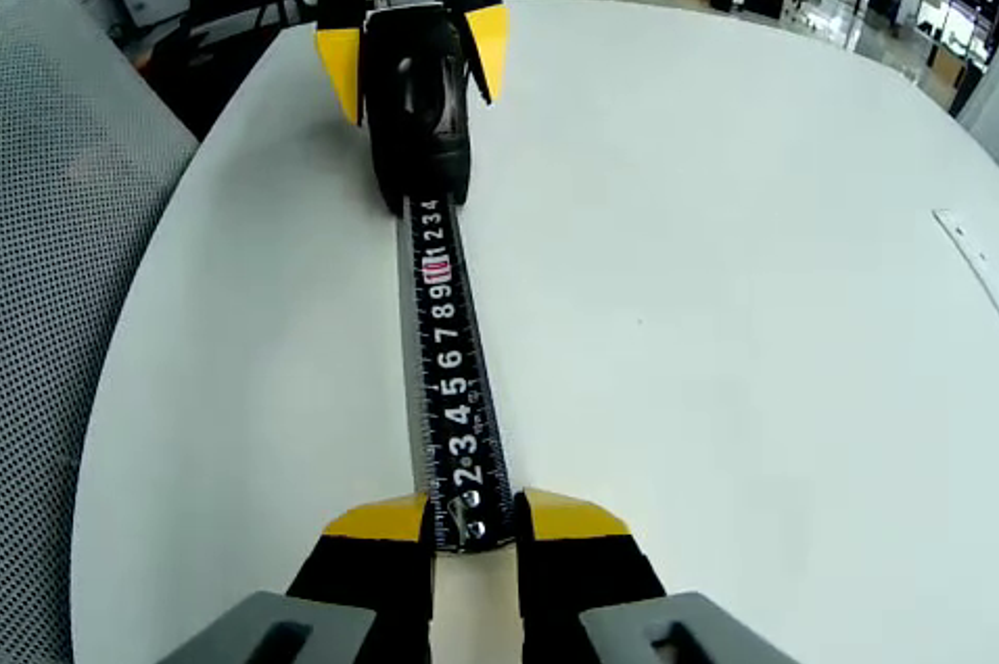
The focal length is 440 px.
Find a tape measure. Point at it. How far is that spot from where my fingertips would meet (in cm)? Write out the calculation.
Where the fingertips would meet: at (477, 489), depth ≈ 12.5 cm
Tape measure: at (462, 468), depth ≈ 11.7 cm
Ahead = object depth − fingertip depth = 11.7 − 12.5 = -0.8 cm
Right of the fingertips ≈ -0.4 cm
Down from the fingertips ≈ -1.1 cm
Total distance = √(ahead² + right² + down²) = √((-0.8)² + (-0.4)² + (-1.1)²) = 1.4 cm
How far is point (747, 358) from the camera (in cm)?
15.0
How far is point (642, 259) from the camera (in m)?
0.18
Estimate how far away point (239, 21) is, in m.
0.79
